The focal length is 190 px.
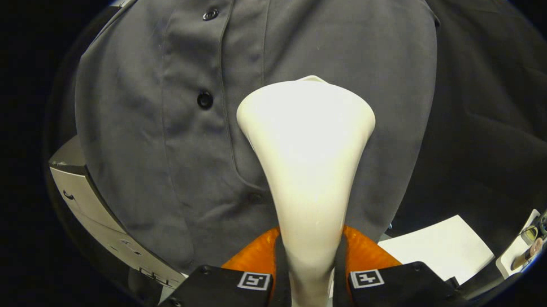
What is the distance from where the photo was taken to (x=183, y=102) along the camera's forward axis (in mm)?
152

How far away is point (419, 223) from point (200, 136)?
1279 mm

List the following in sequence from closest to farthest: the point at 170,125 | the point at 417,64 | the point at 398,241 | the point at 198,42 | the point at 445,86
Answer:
the point at 417,64 < the point at 198,42 < the point at 170,125 < the point at 398,241 < the point at 445,86

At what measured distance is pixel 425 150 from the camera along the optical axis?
789 mm

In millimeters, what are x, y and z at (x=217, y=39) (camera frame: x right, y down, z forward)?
(-56, -112, 128)

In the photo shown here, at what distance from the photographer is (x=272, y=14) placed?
0.118 metres

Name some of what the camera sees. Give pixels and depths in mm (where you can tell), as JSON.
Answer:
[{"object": "white sheet", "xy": [442, 248], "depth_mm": 366}, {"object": "grey button-up shirt", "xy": [284, 31], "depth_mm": 125}, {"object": "white garment steamer", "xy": [307, 156]}]

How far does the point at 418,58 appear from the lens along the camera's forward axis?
0.348 ft

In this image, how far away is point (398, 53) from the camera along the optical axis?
113 millimetres

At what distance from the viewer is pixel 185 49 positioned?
5.31 inches

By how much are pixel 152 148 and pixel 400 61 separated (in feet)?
0.849

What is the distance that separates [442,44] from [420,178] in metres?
0.950

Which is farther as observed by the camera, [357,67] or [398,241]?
[398,241]

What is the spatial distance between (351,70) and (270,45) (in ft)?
0.239

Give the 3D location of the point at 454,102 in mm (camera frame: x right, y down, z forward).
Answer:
(895, -310, 566)

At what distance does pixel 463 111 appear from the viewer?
52.2cm

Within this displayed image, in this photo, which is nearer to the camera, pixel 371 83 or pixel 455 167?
pixel 371 83

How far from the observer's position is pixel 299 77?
13.8 cm
